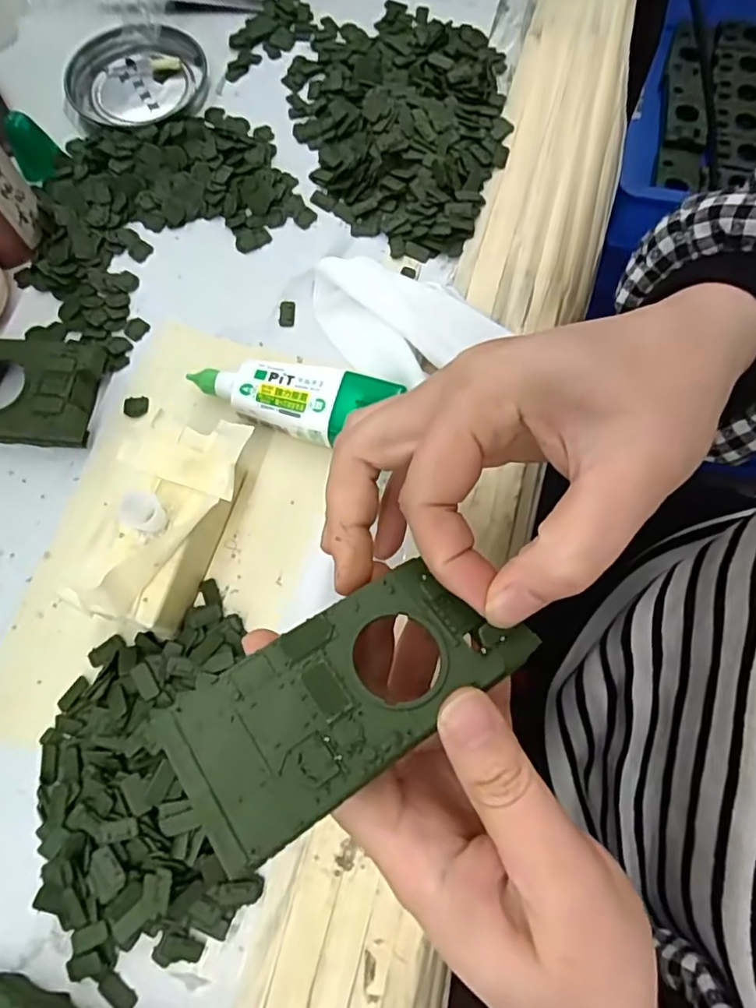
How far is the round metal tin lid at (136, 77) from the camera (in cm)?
34.2
